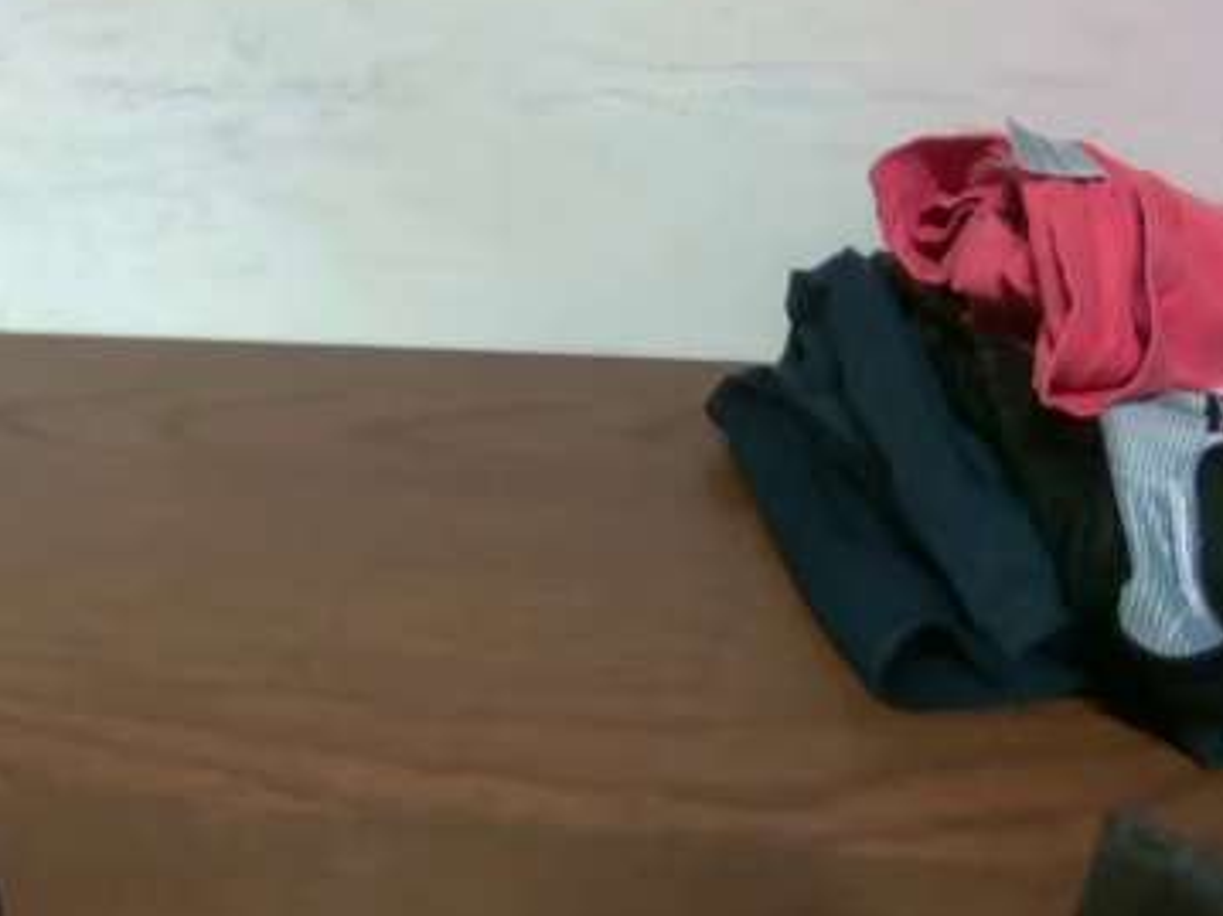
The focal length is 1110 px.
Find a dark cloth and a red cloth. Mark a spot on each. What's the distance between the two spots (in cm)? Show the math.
Dark cloth: at (897, 522), depth ≈ 40.1 cm
Red cloth: at (1170, 291), depth ≈ 38.0 cm
Difference in the image plane ≈ 11.9 cm
Depth difference = 40.1 − 38.0 = 2.1 cm
Total distance = √(difference in the image plane² + depth difference²) = √(11.9² + 2.1²) = 12.1 cm
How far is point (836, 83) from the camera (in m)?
0.525
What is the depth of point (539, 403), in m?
0.564
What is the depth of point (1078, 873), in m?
0.308
